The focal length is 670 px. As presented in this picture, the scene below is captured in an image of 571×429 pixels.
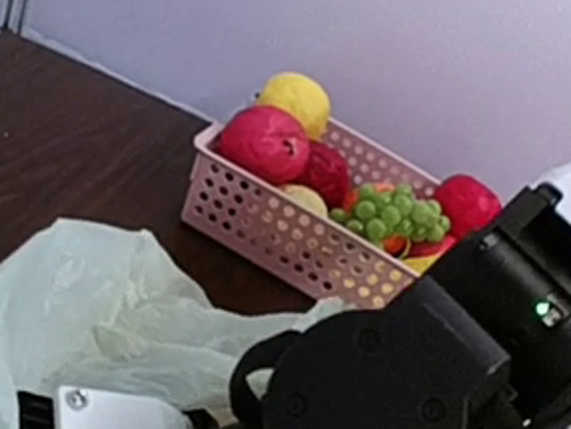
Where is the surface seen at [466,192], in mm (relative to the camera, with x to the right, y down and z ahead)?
(181, -25, 660)

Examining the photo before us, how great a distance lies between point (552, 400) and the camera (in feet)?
0.775

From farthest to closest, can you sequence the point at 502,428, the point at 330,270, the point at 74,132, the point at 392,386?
the point at 74,132
the point at 330,270
the point at 502,428
the point at 392,386

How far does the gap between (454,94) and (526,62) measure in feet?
0.312

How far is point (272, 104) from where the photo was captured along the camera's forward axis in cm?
66.0

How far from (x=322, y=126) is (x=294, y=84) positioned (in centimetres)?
5.2

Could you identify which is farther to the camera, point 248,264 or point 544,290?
point 248,264

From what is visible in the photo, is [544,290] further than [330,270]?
No

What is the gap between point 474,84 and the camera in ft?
2.530

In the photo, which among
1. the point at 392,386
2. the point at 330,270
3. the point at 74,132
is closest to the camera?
the point at 392,386

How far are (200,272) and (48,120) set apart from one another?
255 millimetres

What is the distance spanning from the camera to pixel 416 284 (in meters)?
0.187

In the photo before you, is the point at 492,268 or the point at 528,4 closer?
the point at 492,268

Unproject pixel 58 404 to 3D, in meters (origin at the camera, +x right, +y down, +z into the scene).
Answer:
(-0.073, 0.061, 0.203)

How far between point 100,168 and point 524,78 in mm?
486

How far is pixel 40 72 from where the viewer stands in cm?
75.6

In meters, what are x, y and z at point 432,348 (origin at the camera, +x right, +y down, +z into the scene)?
(0.040, 0.035, 0.178)

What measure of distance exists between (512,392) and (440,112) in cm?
59.8

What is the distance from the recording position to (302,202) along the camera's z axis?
56.5 cm

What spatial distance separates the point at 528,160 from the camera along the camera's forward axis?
31.16 inches

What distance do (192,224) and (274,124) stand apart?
0.393 ft

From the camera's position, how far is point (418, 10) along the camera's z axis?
75.0cm

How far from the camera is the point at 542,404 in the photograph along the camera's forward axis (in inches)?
9.34
